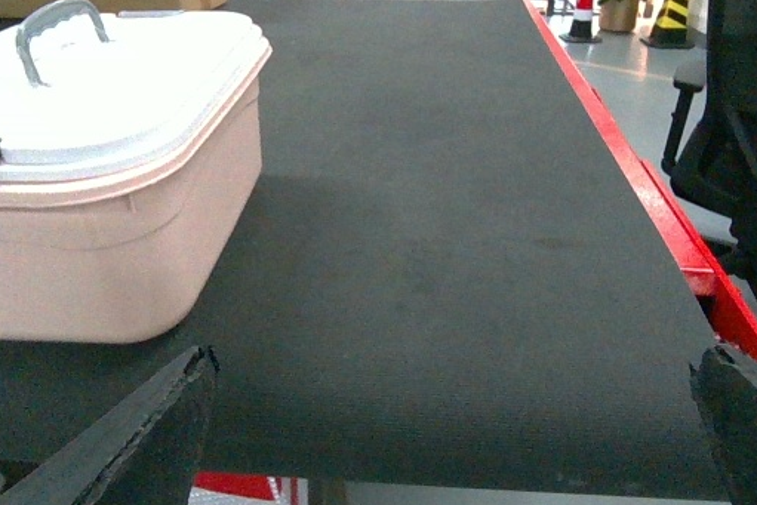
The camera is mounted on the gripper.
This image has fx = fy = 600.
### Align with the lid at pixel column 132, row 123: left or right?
left

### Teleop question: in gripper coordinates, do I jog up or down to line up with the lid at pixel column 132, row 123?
down

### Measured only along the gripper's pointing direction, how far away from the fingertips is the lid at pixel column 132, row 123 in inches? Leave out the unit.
9.9

